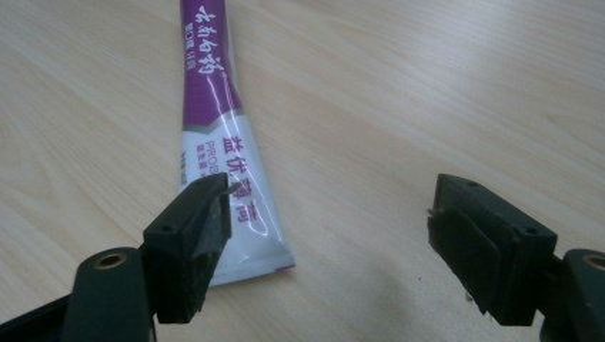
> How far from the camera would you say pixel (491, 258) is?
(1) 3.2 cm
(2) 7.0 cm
2
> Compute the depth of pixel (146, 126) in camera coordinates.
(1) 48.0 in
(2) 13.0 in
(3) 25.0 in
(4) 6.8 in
4
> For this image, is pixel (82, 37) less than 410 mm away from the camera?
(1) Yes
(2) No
1
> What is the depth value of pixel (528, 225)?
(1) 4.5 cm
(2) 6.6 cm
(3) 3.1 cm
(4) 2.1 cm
2
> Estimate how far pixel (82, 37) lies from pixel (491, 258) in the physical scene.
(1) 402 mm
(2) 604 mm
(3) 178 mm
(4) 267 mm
4
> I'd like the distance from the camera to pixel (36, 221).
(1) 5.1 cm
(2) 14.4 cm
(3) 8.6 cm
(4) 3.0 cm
2
